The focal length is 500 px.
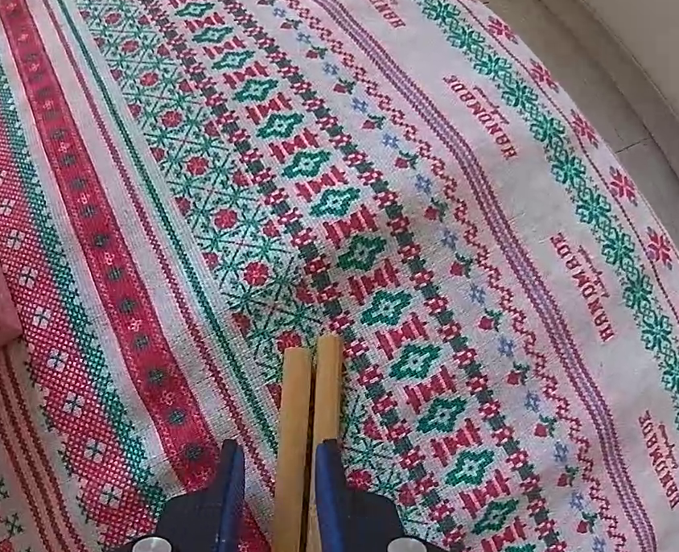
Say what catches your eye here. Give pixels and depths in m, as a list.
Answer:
- patterned tablecloth (445,132): 0.171 m

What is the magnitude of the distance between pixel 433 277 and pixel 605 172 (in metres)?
0.10

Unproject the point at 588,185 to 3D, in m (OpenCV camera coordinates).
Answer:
(0.099, -0.038, 0.178)

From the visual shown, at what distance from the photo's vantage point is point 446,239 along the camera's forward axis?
159 mm

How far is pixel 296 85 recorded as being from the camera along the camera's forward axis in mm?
171

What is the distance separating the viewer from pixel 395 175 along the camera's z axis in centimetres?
16.1

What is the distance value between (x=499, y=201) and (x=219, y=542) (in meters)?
0.14

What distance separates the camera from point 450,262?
157mm

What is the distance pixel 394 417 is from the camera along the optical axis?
140 millimetres

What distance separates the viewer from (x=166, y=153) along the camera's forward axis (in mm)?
157

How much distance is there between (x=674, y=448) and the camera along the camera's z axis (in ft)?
0.50

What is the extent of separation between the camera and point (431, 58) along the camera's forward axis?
186mm

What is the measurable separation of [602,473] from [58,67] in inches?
9.95

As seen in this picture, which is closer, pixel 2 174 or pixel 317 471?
pixel 317 471

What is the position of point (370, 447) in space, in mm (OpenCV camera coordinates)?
(10, 49, 136)

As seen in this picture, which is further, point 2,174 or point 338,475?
point 2,174

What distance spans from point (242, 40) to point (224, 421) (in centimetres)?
14.2

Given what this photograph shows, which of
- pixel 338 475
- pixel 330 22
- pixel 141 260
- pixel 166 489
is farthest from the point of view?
pixel 330 22
